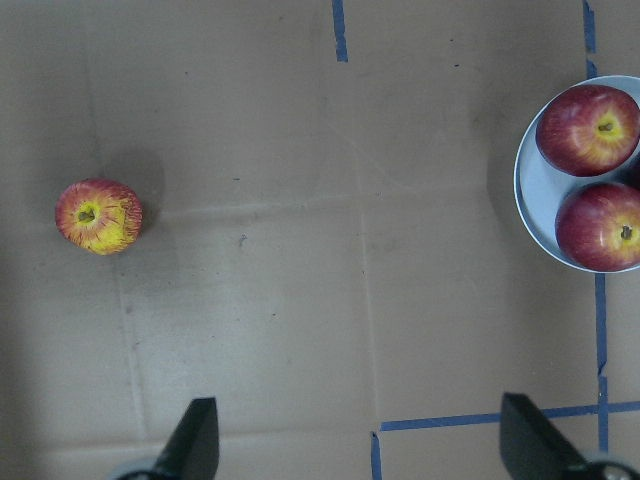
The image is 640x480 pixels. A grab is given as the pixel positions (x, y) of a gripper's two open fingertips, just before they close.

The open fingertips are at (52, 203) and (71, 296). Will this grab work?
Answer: No

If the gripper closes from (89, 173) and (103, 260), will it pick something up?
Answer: Yes

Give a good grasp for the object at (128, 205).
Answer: [[97, 168], [112, 263]]

